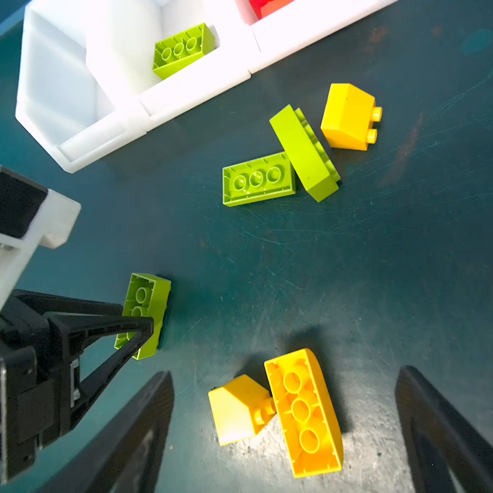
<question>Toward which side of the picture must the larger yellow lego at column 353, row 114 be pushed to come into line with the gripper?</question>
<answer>left</answer>
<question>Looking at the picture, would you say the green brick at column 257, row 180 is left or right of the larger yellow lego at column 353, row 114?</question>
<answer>left</answer>
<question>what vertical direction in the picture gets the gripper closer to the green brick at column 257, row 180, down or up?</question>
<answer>up</answer>
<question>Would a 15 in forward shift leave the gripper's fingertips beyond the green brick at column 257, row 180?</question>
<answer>yep</answer>
